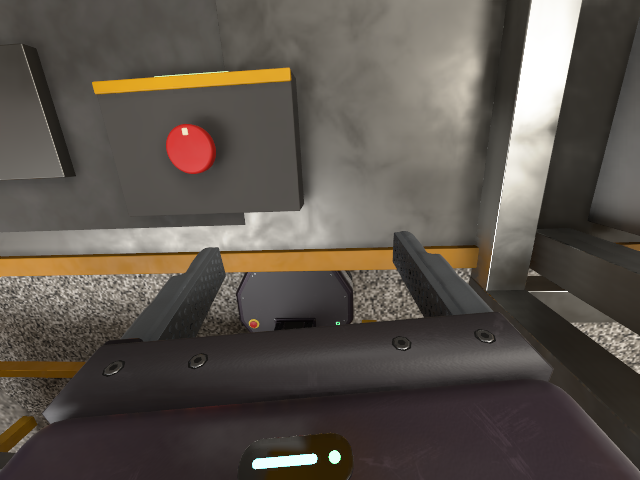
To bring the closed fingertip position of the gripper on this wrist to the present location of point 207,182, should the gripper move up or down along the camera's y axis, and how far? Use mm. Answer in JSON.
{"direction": "up", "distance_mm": 90}

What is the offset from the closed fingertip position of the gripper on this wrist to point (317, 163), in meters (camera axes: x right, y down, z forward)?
(0.003, -0.125, 0.258)

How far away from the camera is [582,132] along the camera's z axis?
382mm

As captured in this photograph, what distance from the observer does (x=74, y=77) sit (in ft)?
1.323

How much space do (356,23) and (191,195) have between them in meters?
0.323

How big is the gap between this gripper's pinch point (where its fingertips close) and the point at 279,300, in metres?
1.067

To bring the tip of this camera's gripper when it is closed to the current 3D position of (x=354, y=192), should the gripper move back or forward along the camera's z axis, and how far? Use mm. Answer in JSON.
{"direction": "forward", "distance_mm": 268}

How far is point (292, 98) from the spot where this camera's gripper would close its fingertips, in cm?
26.8

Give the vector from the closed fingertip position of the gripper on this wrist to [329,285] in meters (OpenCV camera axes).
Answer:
(0.047, 0.181, 0.987)

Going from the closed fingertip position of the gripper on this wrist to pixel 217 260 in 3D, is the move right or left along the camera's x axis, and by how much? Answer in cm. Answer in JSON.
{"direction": "left", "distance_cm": 5.0}

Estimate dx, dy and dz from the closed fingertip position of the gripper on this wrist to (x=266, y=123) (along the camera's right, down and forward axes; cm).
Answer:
(-6.3, -16.1, 19.8)

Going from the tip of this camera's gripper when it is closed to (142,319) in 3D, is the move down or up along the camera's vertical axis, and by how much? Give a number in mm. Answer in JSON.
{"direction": "down", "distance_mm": 21}

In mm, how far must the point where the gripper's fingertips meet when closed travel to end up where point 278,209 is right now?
244

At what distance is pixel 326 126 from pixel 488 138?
0.233m

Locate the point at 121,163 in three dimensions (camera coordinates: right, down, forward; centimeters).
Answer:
(-28.0, -10.8, 39.0)

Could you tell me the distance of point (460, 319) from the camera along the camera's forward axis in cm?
7.4

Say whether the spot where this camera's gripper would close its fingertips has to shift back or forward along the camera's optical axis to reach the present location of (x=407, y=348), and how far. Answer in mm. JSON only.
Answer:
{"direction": "back", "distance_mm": 97}

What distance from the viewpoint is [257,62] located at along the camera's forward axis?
1.262 feet

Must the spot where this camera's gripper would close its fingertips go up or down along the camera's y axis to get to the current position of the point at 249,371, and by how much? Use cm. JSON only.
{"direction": "down", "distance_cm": 2.2}

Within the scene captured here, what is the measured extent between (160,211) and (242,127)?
176 millimetres
